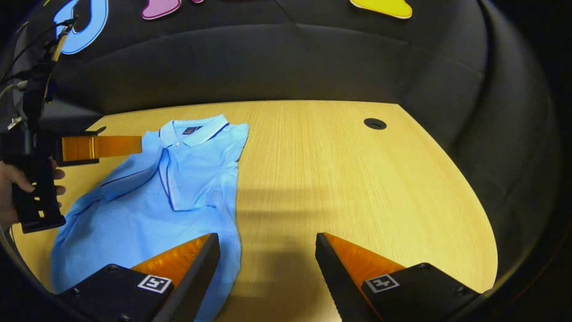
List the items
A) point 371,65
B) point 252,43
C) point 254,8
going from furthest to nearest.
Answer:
point 371,65 > point 252,43 > point 254,8

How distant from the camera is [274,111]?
484 mm

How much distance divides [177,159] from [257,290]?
11.21 inches

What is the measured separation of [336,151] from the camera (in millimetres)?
348

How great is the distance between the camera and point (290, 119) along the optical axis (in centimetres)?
44.6

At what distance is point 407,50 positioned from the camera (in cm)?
36.4

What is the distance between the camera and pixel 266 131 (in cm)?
40.8

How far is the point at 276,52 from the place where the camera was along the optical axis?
402mm

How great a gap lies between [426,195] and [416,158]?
0.344 ft

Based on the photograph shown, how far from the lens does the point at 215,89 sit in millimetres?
490

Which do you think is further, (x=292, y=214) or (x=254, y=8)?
(x=254, y=8)

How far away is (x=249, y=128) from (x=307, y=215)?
10.25 inches

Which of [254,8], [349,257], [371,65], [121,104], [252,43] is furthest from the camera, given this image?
[121,104]

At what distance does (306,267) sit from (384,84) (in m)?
0.533

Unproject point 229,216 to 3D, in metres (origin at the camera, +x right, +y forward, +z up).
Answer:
(-0.068, 0.225, -0.078)

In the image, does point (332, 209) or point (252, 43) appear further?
point (252, 43)

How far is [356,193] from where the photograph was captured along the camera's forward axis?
0.270 meters

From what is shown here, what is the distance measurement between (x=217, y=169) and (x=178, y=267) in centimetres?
23.2

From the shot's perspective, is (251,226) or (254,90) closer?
(251,226)

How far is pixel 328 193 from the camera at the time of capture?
274 mm

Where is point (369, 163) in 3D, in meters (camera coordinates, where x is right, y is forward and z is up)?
(0.147, 0.322, -0.006)

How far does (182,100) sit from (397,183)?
60.5 cm

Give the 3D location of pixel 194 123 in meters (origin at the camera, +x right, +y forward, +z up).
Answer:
(-0.219, 0.428, 0.100)
